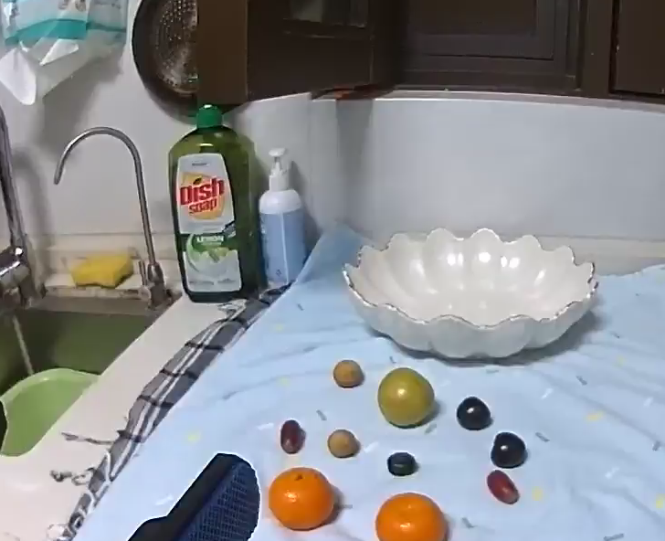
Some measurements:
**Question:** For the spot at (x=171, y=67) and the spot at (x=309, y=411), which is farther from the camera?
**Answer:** spot at (x=171, y=67)

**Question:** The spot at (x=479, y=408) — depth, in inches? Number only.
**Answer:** 17.5

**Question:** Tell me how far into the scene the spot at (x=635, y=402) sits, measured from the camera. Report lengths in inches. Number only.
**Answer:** 17.6

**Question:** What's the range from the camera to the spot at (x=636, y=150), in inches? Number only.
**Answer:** 25.9

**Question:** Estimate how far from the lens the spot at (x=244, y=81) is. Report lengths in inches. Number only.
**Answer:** 18.4

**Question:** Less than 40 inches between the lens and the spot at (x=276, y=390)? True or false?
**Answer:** True.

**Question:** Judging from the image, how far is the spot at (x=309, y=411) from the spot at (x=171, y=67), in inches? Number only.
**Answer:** 19.8

